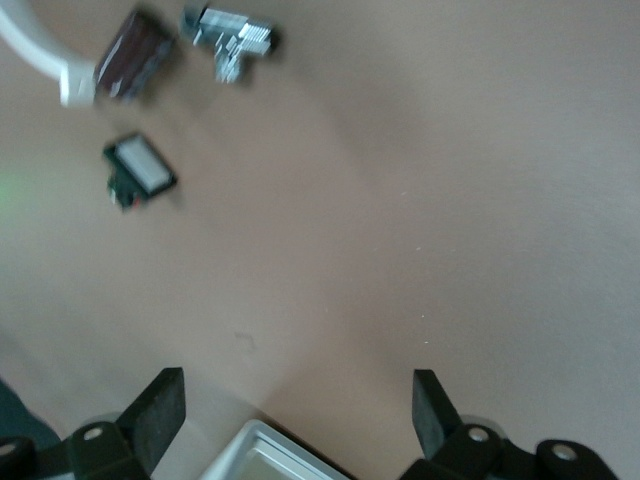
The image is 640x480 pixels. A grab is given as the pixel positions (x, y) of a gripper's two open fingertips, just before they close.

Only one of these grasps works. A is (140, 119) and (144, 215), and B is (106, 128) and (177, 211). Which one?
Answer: B

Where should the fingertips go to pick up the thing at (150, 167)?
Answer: [[110, 139], [171, 205]]

